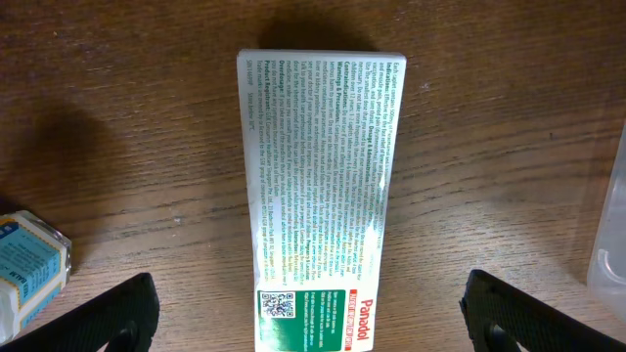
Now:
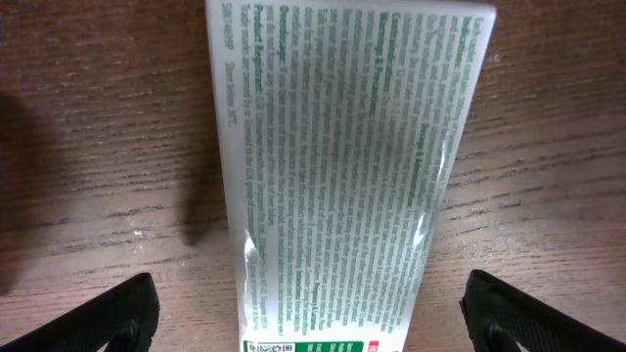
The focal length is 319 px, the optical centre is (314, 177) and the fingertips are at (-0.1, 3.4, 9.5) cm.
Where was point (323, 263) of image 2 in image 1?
[312, 225]
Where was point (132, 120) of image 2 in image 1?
[179, 135]
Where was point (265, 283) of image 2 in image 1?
[273, 240]
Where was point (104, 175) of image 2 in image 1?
[155, 175]
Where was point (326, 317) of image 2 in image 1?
[316, 268]
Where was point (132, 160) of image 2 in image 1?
[176, 164]
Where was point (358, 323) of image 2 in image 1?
[340, 273]
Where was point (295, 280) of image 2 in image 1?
[293, 238]
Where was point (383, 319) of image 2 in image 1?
[358, 270]
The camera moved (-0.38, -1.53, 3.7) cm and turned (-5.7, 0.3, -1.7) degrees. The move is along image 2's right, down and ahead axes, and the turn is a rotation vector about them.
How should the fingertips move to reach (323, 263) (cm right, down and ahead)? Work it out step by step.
In image 1: (312, 225)
Lens distortion: small
Corrected for the turn = (312, 225) rotated by (5.7, -0.3, 1.7) degrees = (309, 193)
Disparity in y = 193 - 263 = -70 px
Pixels from centre = 193 - 177 = 16 px
Depth = (focal length * move down - pixels from centre * move ahead) / disparity = (319 * (-1.53) - 16 * 3.7) / (-70) = (-488.07 - 59.2) / (-70) = -547.27 / (-70) = 7.8 cm
Right of the camera = (x - centre x) * depth / focal length = (323 - 314) * 7.8 / 319 = 0.2 cm
Down from the camera = (y - centre y) * depth / focal length = (263 - 177) * 7.8 / 319 = 2.1 cm
Offset = (right, down, depth) - fingertips = (0.2, 2.1, 7.8) - (-0.1, 3.4, 9.5) = (0.3, -1.3, -1.7) cm
Between the fingers? no
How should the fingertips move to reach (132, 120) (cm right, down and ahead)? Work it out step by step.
In image 1: (179, 135)
Lens distortion: small
Corrected for the turn = (179, 135) rotated by (5.7, -0.3, 1.7) degrees = (176, 98)
Disparity in x = 176 - 132 = 44 px
Pixels from centre = 176 - 314 = -138 px
Depth = (focal length * move right - pixels from centre * move ahead) / disparity = (319 * (-0.38) - (-138) * 3.7) / 44 = (-121.22 - (-510.6)) / 44 = 389.38 / 44 = 8.8 cm
Right of the camera = (x - centre x) * depth / focal length = (132 - 314) * 8.8 / 319 = -5.0 cm
Down from the camera = (y - centre y) * depth / focal length = (120 - 177) * 8.8 / 319 = -1.6 cm
Offset = (right, down, depth) - fingertips = (-5.0, -1.6, 8.8) - (-0.1, 3.4, 9.5) = (-4.9, -5.0, -0.7) cm
Between the fingers? no
